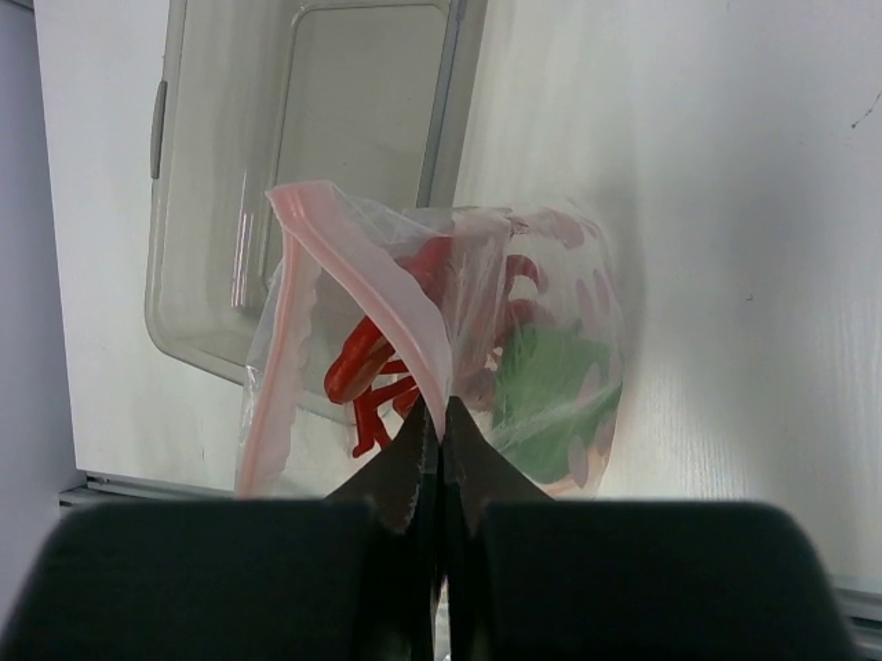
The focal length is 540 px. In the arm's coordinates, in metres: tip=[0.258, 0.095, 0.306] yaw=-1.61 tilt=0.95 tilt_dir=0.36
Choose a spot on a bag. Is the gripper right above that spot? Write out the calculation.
Bag: at (551, 276)
Spot straight below the gripper: (630, 352)
Error right in the image ~ -0.050 m
Error up in the image ~ 0.058 m
Image right, in the arm's axes = (cos(yaw), sin(yaw)) = (cos(-1.61), sin(-1.61)) = (-0.039, -0.999)
Image up, in the arm's axes = (-sin(yaw), cos(yaw)) = (0.999, -0.039)
Move = error right * image right + error up * image up = -0.050 * (-0.039, -0.999) + 0.058 * (0.999, -0.039) = (0.060, 0.048) m
Target = tip + move = (0.258, 0.095) + (0.060, 0.048) = (0.318, 0.143) m
Distance to move = sqrt(0.060**2 + 0.048**2) = 0.077 m
Lined up (within 0.02 m)? 0.077 >= 0.02, so no
